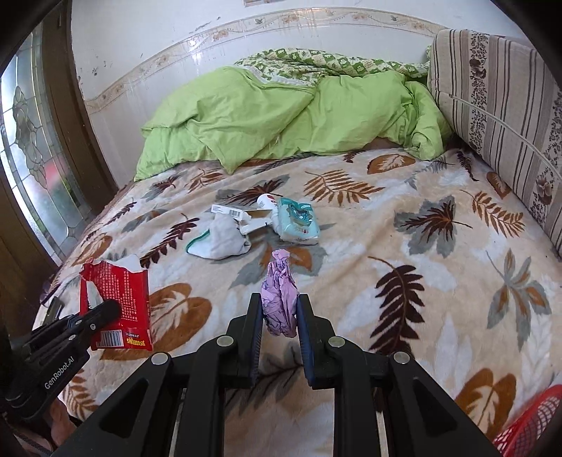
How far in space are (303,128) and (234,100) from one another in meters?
0.216

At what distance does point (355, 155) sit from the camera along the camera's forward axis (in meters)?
0.522

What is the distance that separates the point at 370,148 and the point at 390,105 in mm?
153

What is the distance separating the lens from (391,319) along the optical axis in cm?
18.0

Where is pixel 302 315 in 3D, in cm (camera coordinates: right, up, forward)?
(1.2, -3.5, 10.0)

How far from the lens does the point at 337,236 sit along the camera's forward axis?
0.970 ft

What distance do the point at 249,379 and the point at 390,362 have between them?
5.2cm

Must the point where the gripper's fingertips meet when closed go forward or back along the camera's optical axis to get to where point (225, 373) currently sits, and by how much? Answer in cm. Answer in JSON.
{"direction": "back", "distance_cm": 6.5}

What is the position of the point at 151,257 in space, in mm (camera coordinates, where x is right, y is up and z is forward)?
(-220, -26, 332)

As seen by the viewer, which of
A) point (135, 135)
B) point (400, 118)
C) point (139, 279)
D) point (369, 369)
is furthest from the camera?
point (135, 135)

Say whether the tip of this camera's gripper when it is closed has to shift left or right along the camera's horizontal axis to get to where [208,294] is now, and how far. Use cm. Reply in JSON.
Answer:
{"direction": "left", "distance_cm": 8.8}

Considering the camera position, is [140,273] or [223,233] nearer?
[140,273]

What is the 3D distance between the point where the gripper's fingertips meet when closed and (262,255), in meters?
0.170

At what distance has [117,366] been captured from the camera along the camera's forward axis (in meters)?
0.177

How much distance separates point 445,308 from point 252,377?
214 millimetres

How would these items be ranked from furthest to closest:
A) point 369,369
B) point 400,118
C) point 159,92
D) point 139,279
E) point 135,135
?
point 135,135 > point 159,92 > point 400,118 > point 139,279 > point 369,369

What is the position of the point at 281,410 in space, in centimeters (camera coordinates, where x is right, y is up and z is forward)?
(0.4, -13.9, 13.9)

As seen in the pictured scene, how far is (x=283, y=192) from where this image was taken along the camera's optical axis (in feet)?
1.385

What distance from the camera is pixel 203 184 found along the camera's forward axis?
0.524m

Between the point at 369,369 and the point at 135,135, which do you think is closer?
the point at 369,369

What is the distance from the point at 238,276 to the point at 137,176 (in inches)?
28.37

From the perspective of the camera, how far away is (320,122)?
20.94 inches

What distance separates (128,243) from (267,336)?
1.182 ft

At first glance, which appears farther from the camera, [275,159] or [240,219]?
[275,159]

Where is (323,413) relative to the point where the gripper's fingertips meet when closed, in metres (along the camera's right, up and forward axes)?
(0.036, -0.102, 0.002)

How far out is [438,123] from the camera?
0.403 m

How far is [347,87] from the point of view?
1.684 feet
